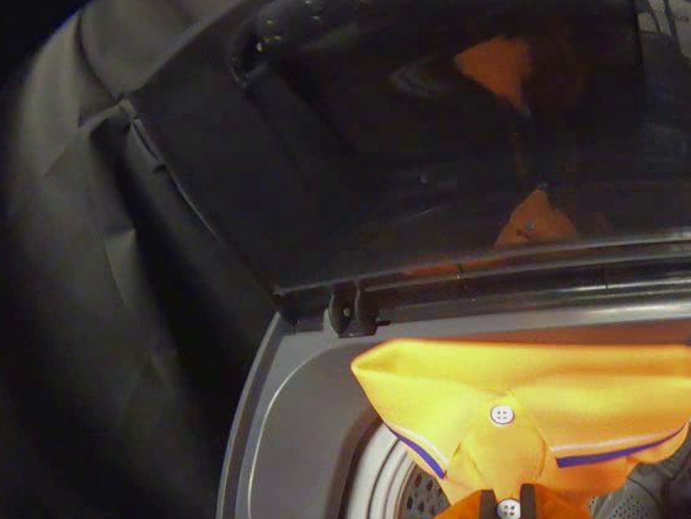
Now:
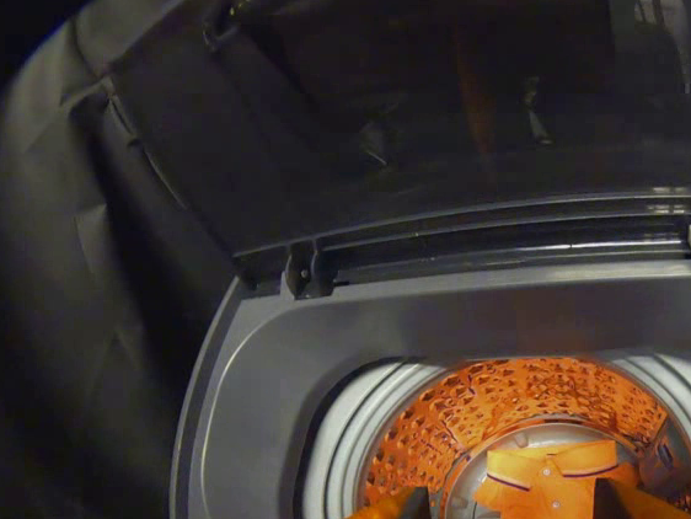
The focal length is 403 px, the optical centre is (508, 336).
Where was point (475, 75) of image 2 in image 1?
[512, 122]
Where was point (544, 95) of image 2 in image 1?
[579, 141]
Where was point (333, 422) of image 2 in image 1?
[374, 453]
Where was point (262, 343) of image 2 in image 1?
[307, 378]
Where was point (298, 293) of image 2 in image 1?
[341, 331]
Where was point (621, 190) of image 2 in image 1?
[655, 231]
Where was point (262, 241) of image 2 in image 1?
[303, 279]
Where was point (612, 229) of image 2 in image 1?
[647, 269]
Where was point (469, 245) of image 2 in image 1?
[510, 286]
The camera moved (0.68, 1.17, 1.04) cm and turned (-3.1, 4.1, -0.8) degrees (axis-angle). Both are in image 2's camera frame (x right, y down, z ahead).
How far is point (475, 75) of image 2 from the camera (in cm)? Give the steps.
Same point in image 1: (512, 122)
Lens distortion: too large to triangulate
Depth by eye ≈ 13.9 cm
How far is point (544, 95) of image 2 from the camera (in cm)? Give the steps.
Same point in image 1: (579, 141)
Lens distortion: too large to triangulate
Depth by eye ≈ 14.5 cm
